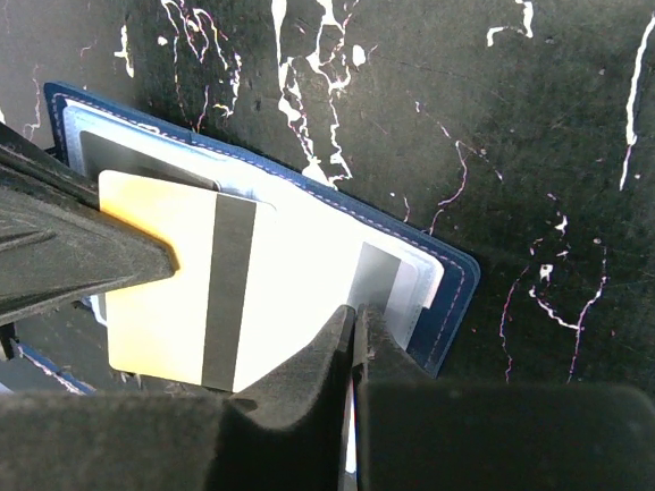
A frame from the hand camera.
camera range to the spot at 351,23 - 0.12 m
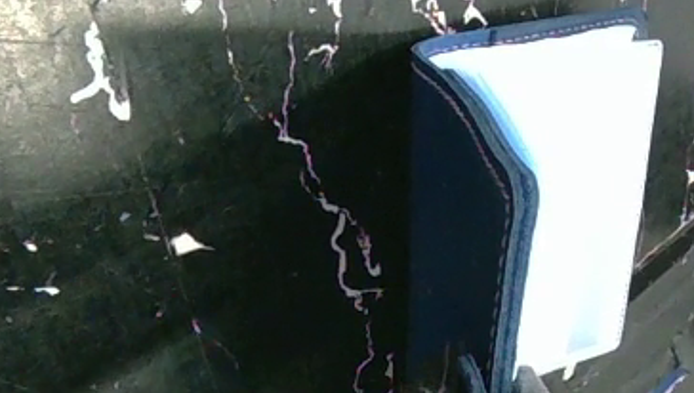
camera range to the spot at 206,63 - 0.15 m
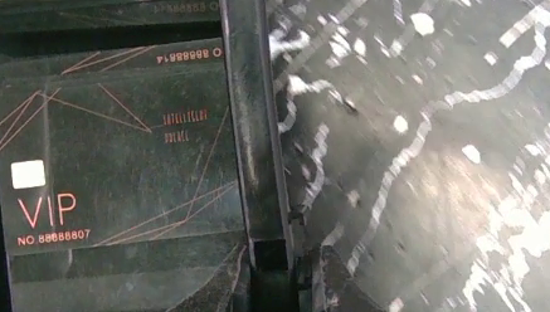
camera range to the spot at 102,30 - 0.19 m
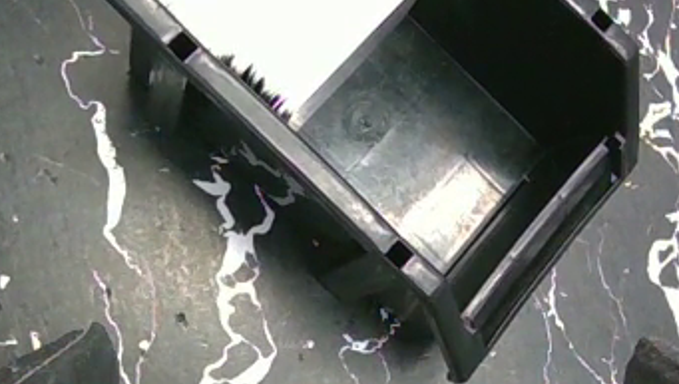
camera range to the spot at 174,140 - 0.33 m
